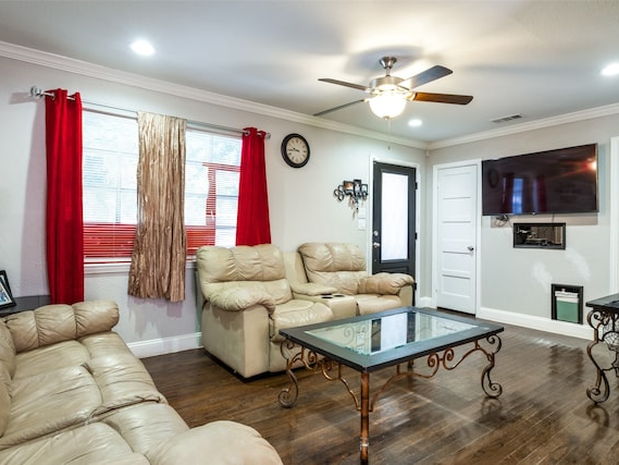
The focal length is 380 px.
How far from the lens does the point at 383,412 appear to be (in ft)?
8.17

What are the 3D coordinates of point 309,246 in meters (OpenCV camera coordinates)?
(0.00, 0.16, 4.38)

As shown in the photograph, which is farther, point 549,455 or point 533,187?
point 533,187

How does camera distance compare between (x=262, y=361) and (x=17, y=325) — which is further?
(x=262, y=361)

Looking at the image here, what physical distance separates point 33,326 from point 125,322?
3.65 ft

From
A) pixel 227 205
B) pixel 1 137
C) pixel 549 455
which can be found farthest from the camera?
pixel 227 205

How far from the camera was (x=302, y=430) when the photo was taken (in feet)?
7.42

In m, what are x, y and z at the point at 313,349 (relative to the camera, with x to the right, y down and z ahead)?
(0.03, 0.69, 2.22)

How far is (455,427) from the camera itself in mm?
2293

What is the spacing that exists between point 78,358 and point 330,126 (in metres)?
3.69

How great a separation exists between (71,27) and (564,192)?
16.5ft

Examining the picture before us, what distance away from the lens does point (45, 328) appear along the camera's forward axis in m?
2.38

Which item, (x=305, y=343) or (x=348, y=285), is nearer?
(x=305, y=343)

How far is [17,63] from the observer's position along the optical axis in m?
2.97

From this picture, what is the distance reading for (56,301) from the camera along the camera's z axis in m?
3.01

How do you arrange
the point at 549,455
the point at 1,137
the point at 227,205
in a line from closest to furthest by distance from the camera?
the point at 549,455 < the point at 1,137 < the point at 227,205

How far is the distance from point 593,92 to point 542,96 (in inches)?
17.7

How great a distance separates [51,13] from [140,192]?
1.43 m

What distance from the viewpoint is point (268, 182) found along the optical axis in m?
4.27

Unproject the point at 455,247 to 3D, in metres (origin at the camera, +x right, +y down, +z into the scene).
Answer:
(2.18, 0.23, 5.59)

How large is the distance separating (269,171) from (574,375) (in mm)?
3484

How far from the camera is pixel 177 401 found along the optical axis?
104 inches

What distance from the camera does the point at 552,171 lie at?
4477mm
